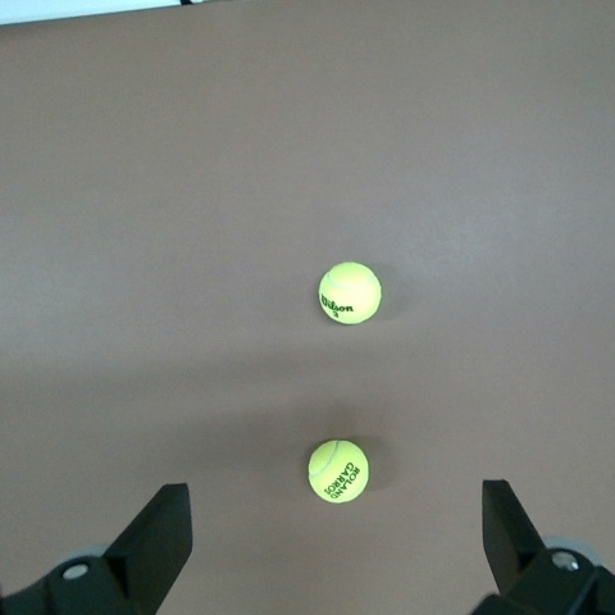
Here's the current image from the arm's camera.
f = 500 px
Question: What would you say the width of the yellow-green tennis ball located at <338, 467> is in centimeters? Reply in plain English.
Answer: To fit around the yellow-green tennis ball located at <338, 467>, the fingers should spread 6.4 cm.

